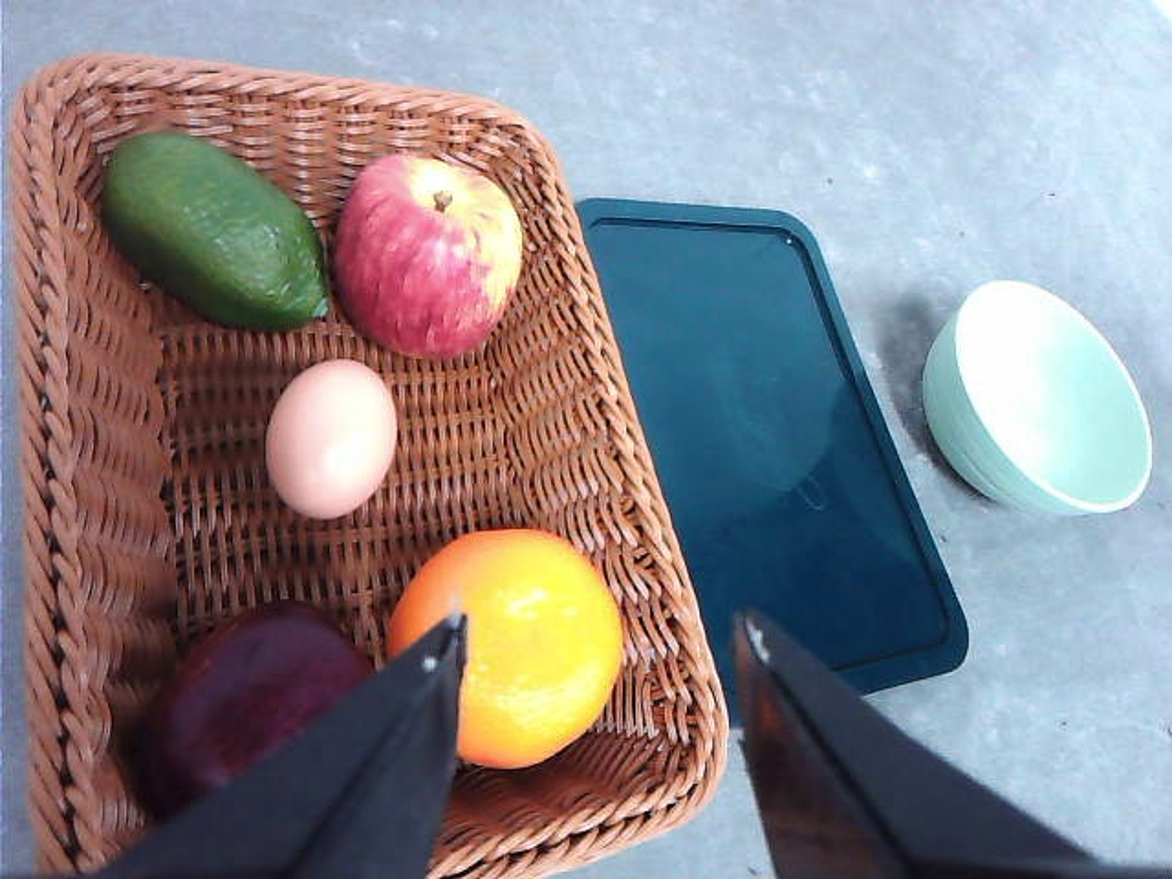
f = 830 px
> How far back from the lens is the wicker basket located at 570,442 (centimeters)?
33.5 cm
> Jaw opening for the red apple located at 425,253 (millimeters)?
68 mm
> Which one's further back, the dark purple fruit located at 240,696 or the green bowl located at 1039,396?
the green bowl
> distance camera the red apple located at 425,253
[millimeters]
300 mm
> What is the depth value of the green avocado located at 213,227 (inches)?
11.4 in
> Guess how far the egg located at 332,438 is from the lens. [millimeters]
285 mm
